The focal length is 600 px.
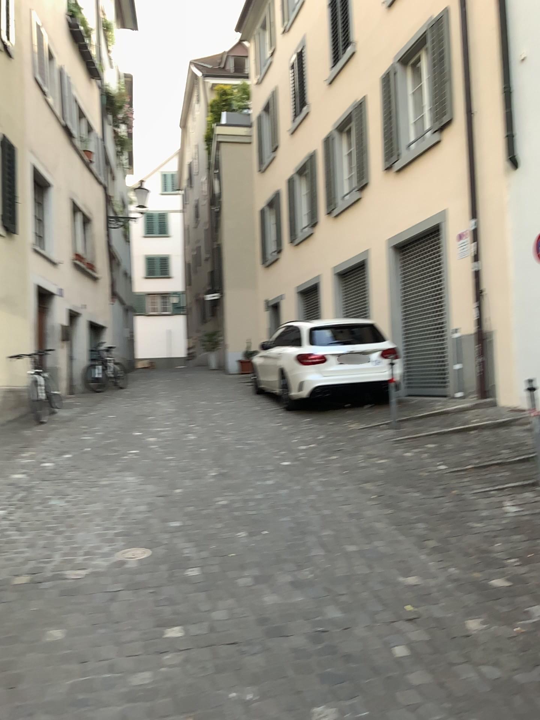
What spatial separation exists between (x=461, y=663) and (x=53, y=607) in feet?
6.04

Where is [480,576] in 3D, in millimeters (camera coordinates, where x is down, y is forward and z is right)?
(1140, 3141, 1094)

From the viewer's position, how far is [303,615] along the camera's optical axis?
2.74 m

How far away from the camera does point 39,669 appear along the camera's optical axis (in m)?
2.36

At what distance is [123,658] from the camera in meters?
2.43

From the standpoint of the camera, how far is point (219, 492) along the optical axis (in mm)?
4715

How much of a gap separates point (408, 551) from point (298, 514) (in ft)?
3.00

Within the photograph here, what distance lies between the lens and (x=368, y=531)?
382 cm

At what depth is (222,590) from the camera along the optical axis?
301 centimetres

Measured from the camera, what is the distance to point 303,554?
11.4ft

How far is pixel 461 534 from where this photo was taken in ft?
12.3

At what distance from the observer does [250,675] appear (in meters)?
2.30

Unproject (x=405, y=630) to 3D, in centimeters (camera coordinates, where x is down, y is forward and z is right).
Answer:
(118, 261, 58)

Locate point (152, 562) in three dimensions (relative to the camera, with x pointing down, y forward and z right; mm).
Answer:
(1140, 3357, -665)
